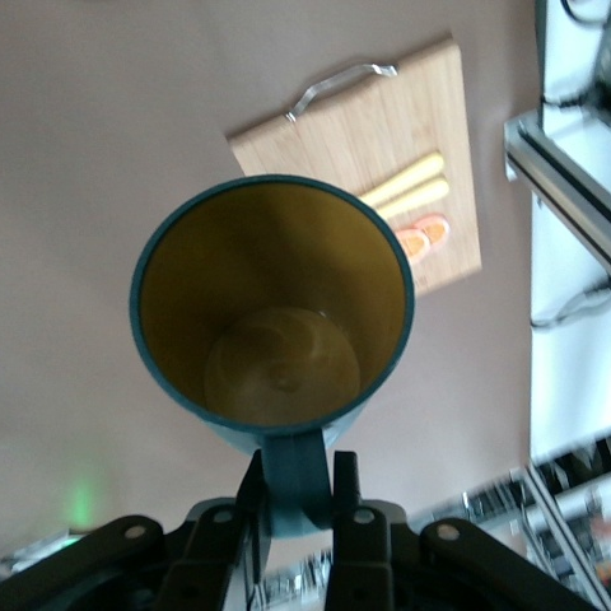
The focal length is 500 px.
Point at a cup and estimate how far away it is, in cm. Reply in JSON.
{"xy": [271, 306], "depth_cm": 19.0}
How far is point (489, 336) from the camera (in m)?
0.896
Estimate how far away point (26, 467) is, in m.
0.780
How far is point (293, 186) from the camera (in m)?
0.143
